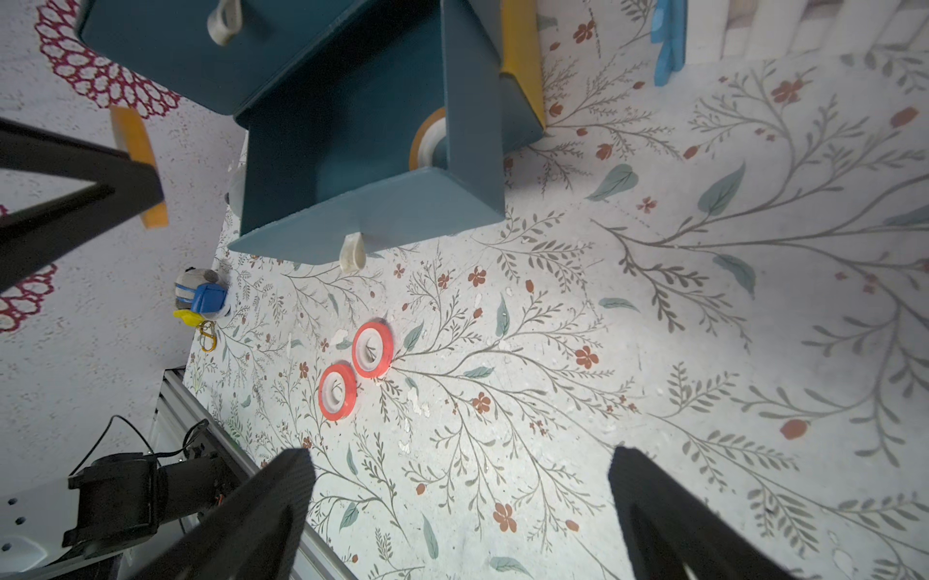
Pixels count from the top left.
On which side, left or right, of the fingers is the small white handle @ (224, 21)? Tell me briefly.
That's left.

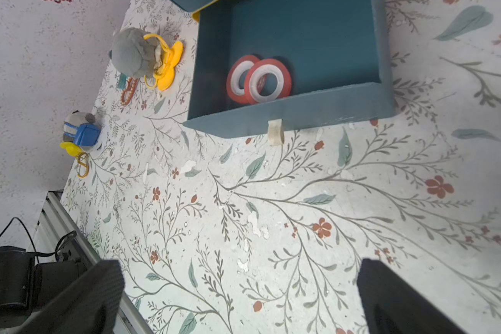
On which side, left or right, of the fingers is the bottom drawer @ (305, 15)? Tell me briefly.
That's right.

